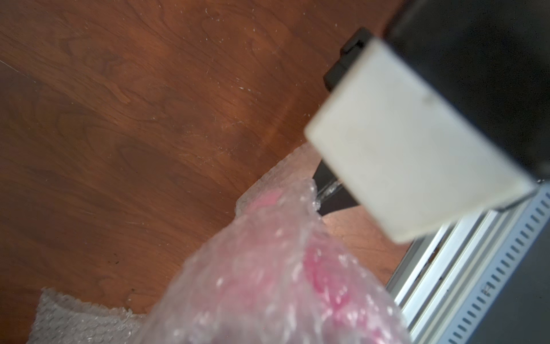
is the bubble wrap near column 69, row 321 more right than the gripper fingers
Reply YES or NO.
NO.
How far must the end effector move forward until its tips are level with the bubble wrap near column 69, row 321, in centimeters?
5.7
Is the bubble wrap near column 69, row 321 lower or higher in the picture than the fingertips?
Lower.
